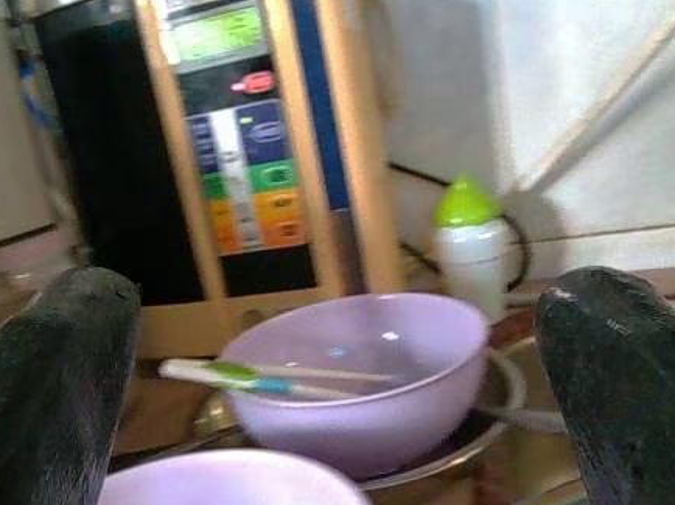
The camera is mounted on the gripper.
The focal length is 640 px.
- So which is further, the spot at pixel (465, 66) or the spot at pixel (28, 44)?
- the spot at pixel (465, 66)
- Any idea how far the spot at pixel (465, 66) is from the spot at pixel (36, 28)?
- 33.8 cm
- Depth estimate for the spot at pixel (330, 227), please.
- 41.9 cm
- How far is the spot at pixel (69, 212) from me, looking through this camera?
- 44.9 cm
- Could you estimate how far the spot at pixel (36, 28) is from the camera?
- 43.4 cm
